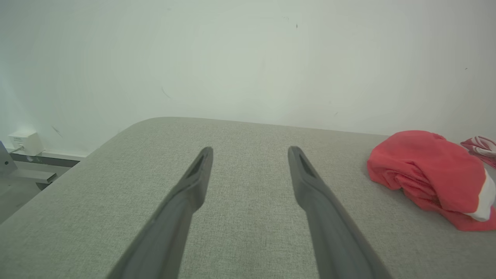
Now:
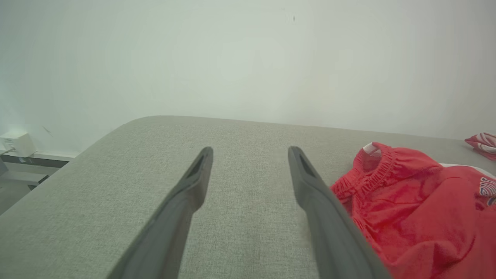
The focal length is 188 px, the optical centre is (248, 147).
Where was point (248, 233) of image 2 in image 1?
[256, 224]
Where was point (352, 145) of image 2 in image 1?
[351, 147]
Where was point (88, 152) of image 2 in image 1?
[101, 150]
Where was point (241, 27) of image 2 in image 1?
[246, 33]
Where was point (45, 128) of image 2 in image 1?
[54, 127]
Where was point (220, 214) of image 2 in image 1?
[229, 207]
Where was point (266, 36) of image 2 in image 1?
[270, 42]
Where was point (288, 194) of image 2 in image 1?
[292, 190]
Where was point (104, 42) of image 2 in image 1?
[114, 46]
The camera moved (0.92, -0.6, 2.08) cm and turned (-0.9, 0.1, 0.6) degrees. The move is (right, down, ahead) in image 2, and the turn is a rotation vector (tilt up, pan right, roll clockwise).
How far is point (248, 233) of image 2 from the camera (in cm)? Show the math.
Match in image 1: (256, 224)
Lens distortion: small
Without the rotation = (256, 224) rotated by (0.9, -0.1, -0.6) degrees = (256, 220)
Parallax in y = 220 − 233 = -13 px
Pixels from centre = 220 − 147 = 73 px
Depth = (focal length × move down − pixels from centre × move ahead) / parallax = (188 × (-0.6) − 73 × 2.08) / (-13) = (-112.8 − 151.84) / (-13) = -264.64 / (-13) = 20.4 cm
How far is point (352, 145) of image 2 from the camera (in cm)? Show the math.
Match in image 1: (351, 147)
Lens distortion: small
Without the rotation = (351, 147) rotated by (0.9, -0.1, -0.6) degrees = (351, 143)
Parallax in y = 143 − 145 = -2 px, too small to triangulate
Depth by eye ≈ 37.8 cm
